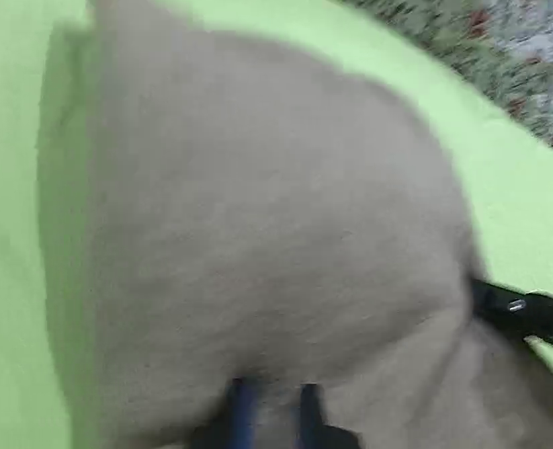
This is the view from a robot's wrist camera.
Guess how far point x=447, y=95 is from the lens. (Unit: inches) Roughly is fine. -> In camera coordinates, point x=447, y=95 has a depth of 19 in.
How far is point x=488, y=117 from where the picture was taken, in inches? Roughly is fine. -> In camera coordinates, point x=488, y=117 has a depth of 21 in.
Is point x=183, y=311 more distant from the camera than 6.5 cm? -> yep
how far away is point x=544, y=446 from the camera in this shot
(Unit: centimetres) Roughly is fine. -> Along the camera's viewing axis, point x=544, y=446 is 17 cm out.
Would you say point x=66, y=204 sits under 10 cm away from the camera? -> nope
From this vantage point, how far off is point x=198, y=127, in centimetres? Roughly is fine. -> Point x=198, y=127 appears at a camera distance of 15 cm.
